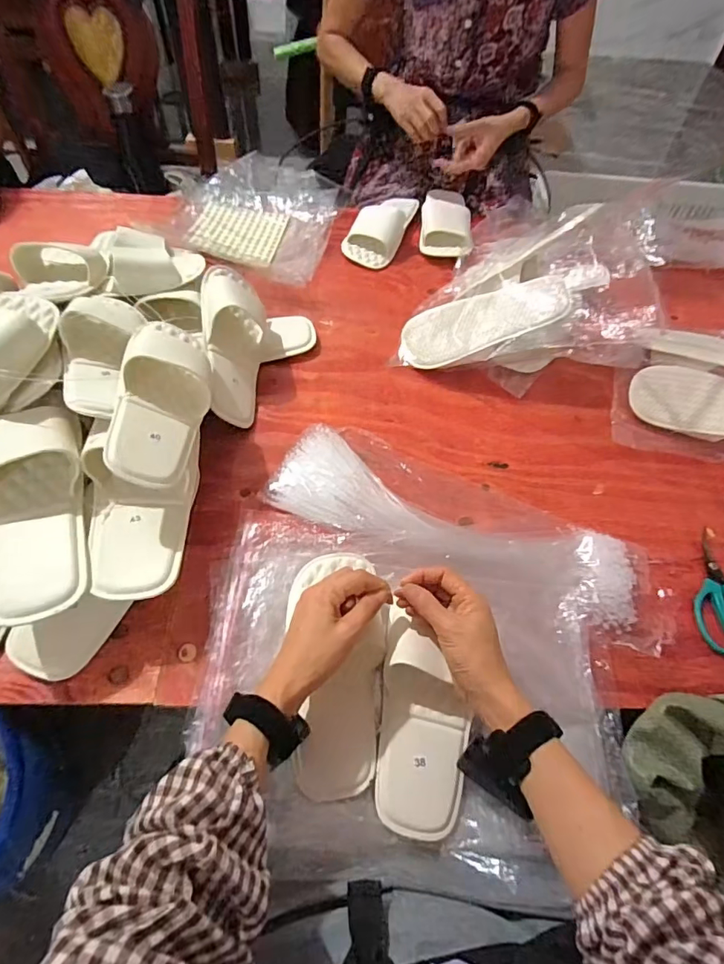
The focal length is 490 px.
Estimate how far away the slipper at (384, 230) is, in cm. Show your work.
Edge pixels: (395, 198), (360, 266)
Physical size parallel to the image plane ≈ 14.1 cm
Size in pixels = √((395 - 360)² + (266 - 198)²) = 76 px
Distance = focal length · physical size / size in pixels = 490 · 14.1 / 76 = 90.9 cm
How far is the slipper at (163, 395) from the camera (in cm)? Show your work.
Edge pixels: (177, 328), (143, 487)
Physical size parallel to the image plane ≈ 18.0 cm
Size in pixels = √((177 - 143)² + (487 - 328)²) = 163 px
Distance = focal length · physical size / size in pixels = 490 · 18.0 / 163 = 54.1 cm
